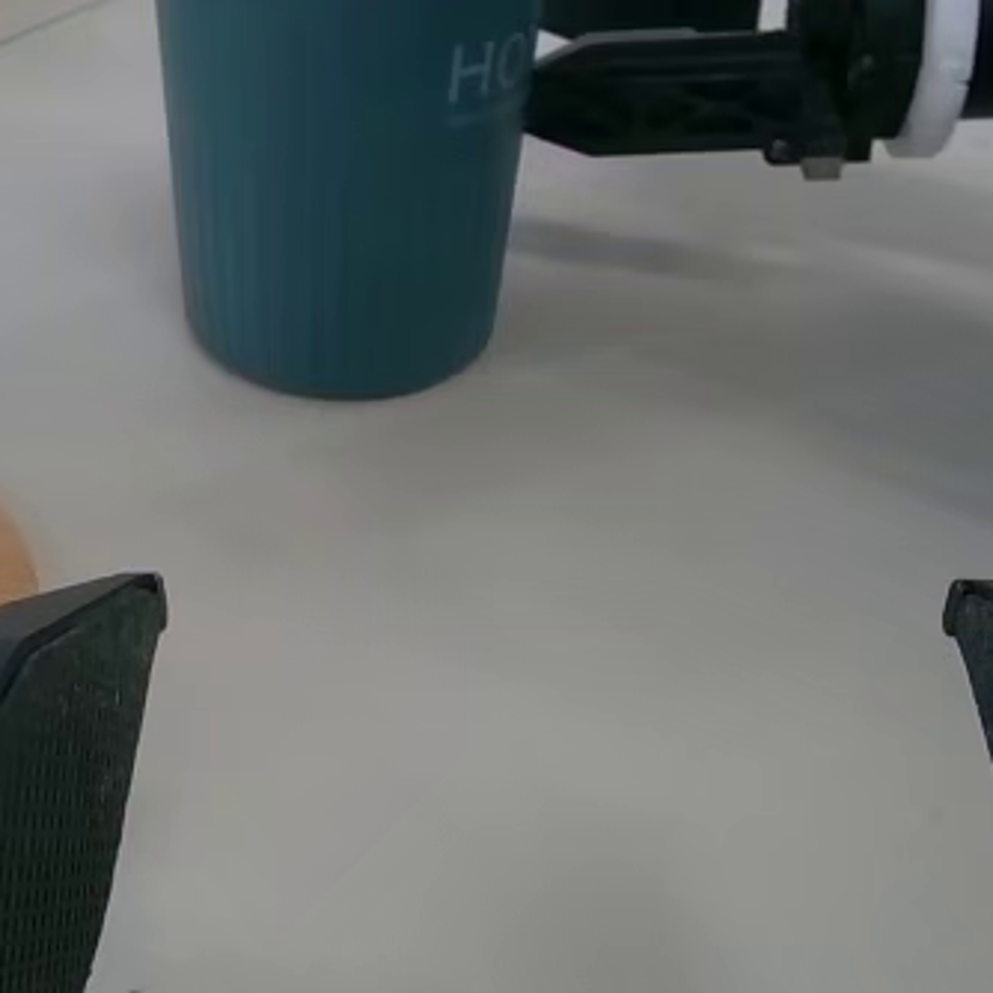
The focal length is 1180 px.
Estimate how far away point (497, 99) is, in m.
0.24
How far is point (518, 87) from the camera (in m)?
0.24
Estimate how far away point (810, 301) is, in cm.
32.8
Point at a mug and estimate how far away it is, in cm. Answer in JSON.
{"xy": [346, 117], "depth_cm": 22.5}
